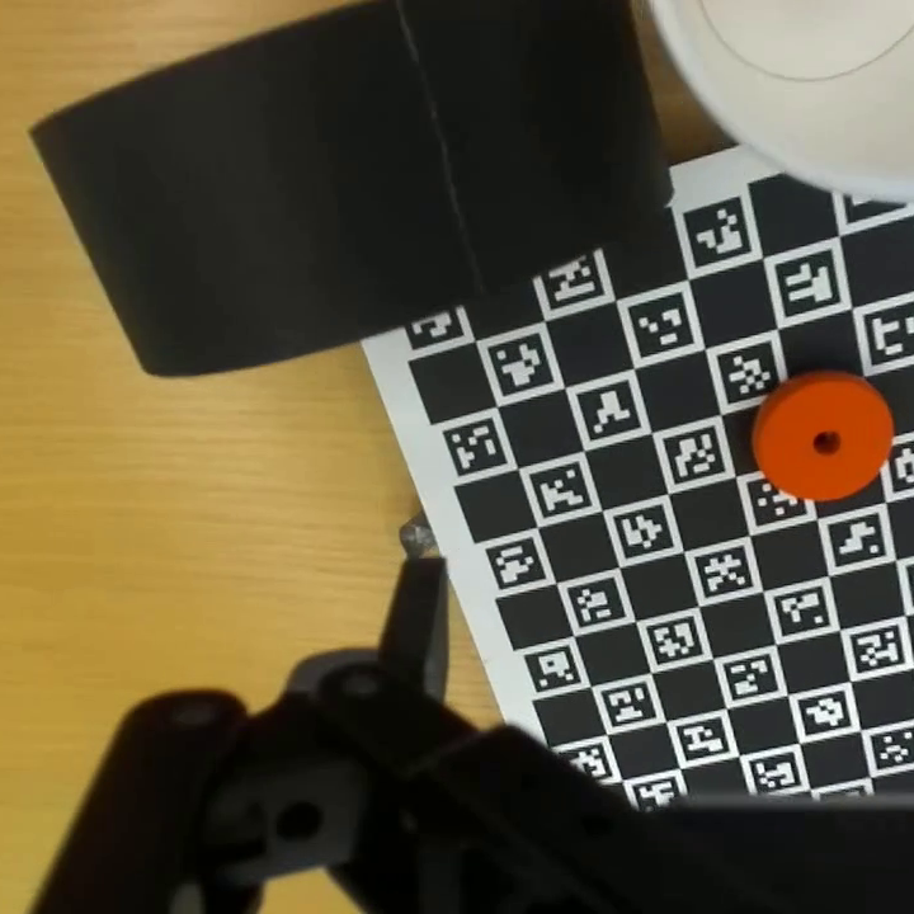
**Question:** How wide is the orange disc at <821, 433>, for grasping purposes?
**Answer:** 3.7 centimetres.

